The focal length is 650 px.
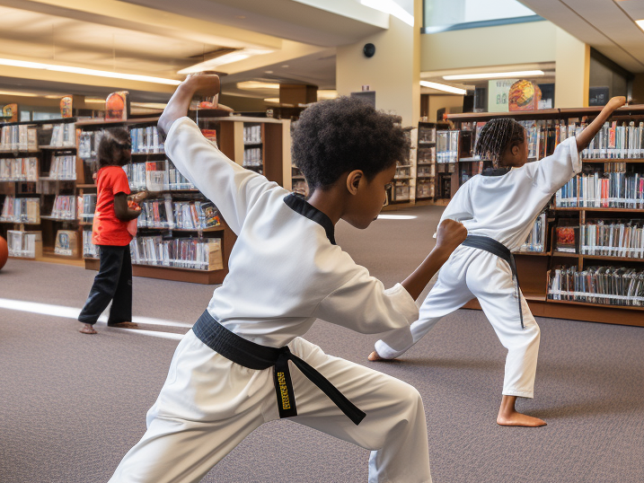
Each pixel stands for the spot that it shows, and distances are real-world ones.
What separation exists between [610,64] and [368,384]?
49.9 feet

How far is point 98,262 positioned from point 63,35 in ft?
25.4

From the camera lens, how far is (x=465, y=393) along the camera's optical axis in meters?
3.55

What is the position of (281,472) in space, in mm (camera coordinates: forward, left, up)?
(2591, 161, -920)

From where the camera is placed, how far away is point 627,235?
5111 millimetres

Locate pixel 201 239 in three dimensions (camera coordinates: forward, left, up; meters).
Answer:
(6.67, 1.24, 0.02)

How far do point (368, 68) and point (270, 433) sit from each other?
12781mm

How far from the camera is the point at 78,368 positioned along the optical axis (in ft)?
12.7

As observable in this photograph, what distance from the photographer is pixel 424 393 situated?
3528 millimetres

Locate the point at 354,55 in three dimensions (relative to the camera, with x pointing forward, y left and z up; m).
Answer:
(14.88, -0.72, 4.22)

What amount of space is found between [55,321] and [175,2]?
7337mm

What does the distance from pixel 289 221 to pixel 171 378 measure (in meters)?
0.51

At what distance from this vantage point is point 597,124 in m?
3.36

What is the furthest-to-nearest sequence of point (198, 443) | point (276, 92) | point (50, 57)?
point (276, 92) > point (50, 57) > point (198, 443)

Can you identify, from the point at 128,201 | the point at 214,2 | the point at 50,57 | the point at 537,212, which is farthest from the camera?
the point at 50,57

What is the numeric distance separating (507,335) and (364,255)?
5275mm

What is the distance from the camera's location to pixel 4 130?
28.5 ft

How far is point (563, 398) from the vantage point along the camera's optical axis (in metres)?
3.52

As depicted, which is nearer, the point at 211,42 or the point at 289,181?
the point at 289,181

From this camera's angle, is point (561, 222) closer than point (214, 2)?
Yes

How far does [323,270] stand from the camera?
1481 mm

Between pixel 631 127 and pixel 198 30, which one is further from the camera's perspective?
pixel 198 30

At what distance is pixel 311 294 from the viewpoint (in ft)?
4.93
